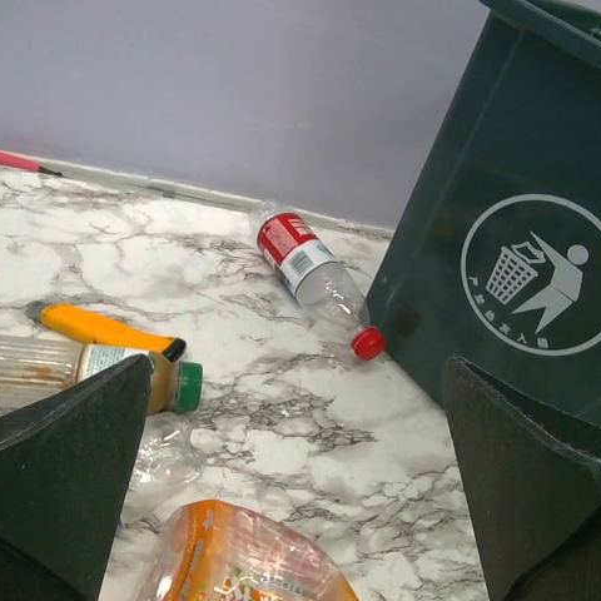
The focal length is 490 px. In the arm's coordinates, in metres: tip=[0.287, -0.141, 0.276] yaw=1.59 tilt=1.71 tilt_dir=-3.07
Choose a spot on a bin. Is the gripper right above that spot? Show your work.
Bin: at (549, 259)
Spot straight below the gripper: (191, 588)
Error right in the picture ≈ 0.206 m
Error up in the picture ≈ 0.201 m
Picture right, in the arm's axes = (cos(yaw), sin(yaw)) = (cos(1.59), sin(1.59)) = (-0.019, 1.000)
Picture up, in the arm's axes = (-sin(yaw), cos(yaw)) = (-1.000, -0.019)
Move = error right · picture right + error up · picture up = 0.206 · (-0.019, 1.000) + 0.201 · (-1.000, -0.019) = (-0.205, 0.202) m
Goal = tip + move = (0.287, -0.141) + (-0.205, 0.202) = (0.082, 0.061) m
Distance to move = √((-0.205)² + 0.202²) = 0.288 m
Lined up (within 0.02 m)? 0.288 ≥ 0.02, so no
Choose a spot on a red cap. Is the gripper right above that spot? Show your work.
Red cap: at (368, 343)
Spot straight below the gripper: (191, 588)
Error right in the picture ≈ 0.134 m
Error up in the picture ≈ 0.245 m
Picture right, in the arm's axes = (cos(yaw), sin(yaw)) = (cos(1.59), sin(1.59)) = (-0.019, 1.000)
Picture up, in the arm's axes = (-sin(yaw), cos(yaw)) = (-1.000, -0.019)
Move = error right · picture right + error up · picture up = 0.134 · (-0.019, 1.000) + 0.245 · (-1.000, -0.019) = (-0.248, 0.129) m
Goal = tip + move = (0.287, -0.141) + (-0.248, 0.129) = (0.039, -0.012) m
Distance to move = √((-0.248)² + 0.129²) = 0.280 m
Lined up (within 0.02 m)? 0.280 ≥ 0.02, so no
